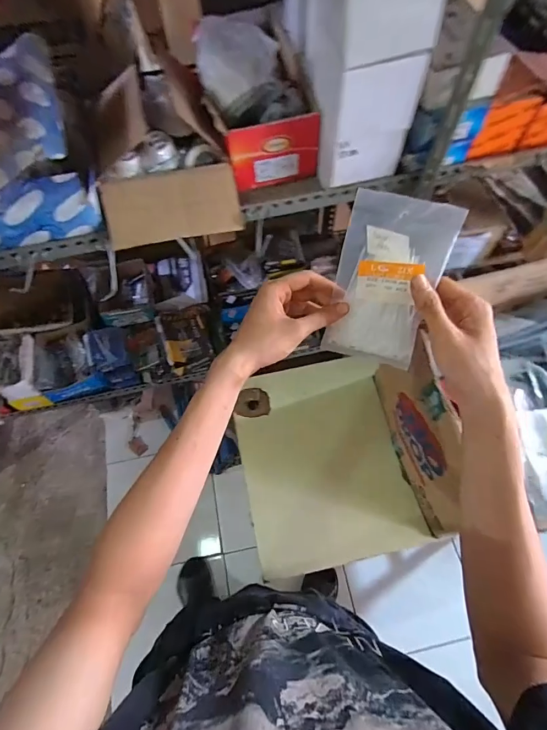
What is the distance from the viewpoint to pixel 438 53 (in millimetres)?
537

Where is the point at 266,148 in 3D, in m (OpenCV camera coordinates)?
(-0.012, -0.346, 0.616)

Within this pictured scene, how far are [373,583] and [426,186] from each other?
123.0cm

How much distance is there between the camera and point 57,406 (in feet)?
3.804

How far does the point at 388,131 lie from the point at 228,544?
136.5cm

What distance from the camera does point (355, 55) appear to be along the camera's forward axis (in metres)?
0.461

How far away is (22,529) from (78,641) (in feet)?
4.971

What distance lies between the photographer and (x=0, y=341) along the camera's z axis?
3.272ft

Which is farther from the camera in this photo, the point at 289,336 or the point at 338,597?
the point at 338,597

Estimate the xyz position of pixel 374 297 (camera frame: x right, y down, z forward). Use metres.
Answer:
(0.100, -0.067, 0.382)

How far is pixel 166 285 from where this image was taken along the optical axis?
1179 millimetres

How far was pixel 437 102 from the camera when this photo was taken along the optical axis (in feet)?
1.797

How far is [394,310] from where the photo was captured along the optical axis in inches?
15.03

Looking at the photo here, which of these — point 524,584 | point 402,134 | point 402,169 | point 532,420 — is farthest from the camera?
point 402,169

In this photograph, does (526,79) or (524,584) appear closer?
(524,584)

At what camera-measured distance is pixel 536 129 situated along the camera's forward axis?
2.135 ft

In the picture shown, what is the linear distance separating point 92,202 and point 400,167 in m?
0.503

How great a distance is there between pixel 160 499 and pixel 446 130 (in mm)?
620

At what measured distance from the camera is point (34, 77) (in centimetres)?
55.8

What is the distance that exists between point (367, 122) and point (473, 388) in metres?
0.425

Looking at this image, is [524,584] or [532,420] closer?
[524,584]

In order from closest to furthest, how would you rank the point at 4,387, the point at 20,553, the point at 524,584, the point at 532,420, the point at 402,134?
1. the point at 524,584
2. the point at 532,420
3. the point at 402,134
4. the point at 4,387
5. the point at 20,553

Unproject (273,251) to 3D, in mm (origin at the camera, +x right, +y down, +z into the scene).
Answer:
(1, -344, 1169)
